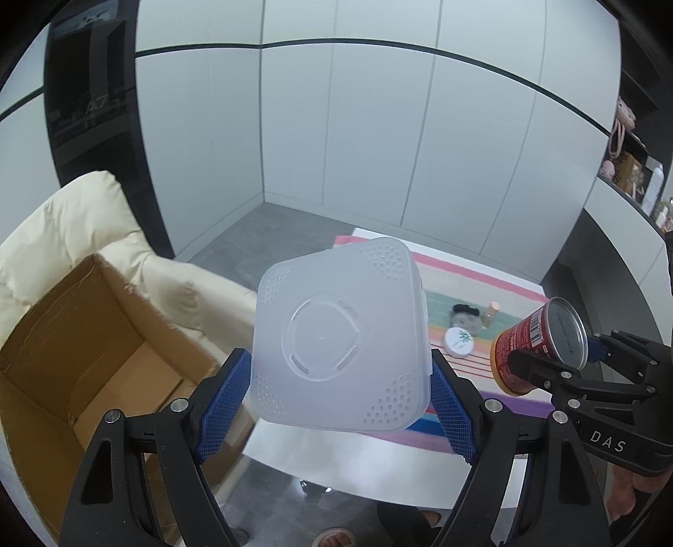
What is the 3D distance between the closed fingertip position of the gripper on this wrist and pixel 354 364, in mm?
36

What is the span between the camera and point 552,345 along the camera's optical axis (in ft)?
0.355

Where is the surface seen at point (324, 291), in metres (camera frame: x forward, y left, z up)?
(0.110, 0.004, -0.003)

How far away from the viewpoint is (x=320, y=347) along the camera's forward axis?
0.336ft

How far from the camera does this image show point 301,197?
4.874ft

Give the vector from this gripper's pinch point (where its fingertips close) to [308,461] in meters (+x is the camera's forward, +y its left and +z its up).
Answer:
(0.135, 0.032, -0.186)

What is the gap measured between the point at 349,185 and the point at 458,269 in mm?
931

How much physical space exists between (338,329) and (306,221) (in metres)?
1.426

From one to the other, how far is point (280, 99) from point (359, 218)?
818 millimetres

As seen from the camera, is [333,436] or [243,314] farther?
[243,314]

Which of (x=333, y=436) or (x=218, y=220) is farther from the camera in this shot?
(x=218, y=220)

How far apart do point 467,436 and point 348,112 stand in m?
1.312

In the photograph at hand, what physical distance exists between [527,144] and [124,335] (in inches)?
58.19

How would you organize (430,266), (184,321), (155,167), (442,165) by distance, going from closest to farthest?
(184,321), (430,266), (155,167), (442,165)

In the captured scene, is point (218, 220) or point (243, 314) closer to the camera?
point (243, 314)

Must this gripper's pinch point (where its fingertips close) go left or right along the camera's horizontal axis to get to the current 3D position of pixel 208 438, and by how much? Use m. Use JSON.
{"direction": "left", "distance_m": 0.039}

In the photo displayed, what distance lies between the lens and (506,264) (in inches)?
46.98

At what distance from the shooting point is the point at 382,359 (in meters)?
0.092

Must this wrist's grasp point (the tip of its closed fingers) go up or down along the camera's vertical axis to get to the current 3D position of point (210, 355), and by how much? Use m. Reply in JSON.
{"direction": "down", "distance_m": 0.020}

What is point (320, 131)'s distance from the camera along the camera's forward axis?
1166mm

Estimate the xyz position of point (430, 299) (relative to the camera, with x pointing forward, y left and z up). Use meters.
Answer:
(0.475, -0.186, -0.031)

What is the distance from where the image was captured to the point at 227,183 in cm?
122.7

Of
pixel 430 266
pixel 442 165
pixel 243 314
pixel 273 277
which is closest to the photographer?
pixel 273 277

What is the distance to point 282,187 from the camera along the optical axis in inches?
58.71

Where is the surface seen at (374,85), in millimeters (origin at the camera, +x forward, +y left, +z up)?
(906, -178, 895)

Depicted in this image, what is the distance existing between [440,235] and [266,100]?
3.998 ft

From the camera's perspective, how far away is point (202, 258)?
118.5 centimetres
